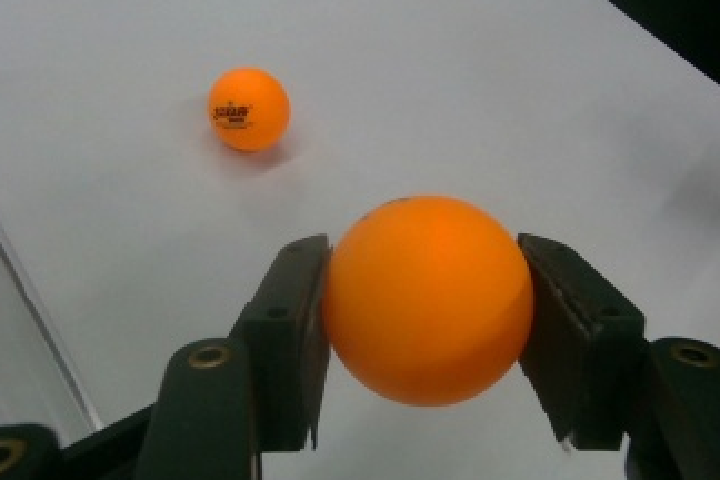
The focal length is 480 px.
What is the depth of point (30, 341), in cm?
17.5
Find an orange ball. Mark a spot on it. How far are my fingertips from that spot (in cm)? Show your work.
Where the fingertips would meet: at (417, 276), depth ≈ 11.4 cm
Orange ball: at (250, 105), depth ≈ 22.4 cm
Forward = object depth - fingertip depth = 22.4 - 11.4 = 11.0 cm
Right of the fingertips ≈ -6.8 cm
Down from the fingertips ≈ -7.2 cm
Total distance = sqrt(forward^2 + right^2 + down^2) = sqrt(11.0^2 + (-6.8)^2 + (-7.2)^2) = 14.8 cm
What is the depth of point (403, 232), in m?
0.075
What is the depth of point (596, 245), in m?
0.296
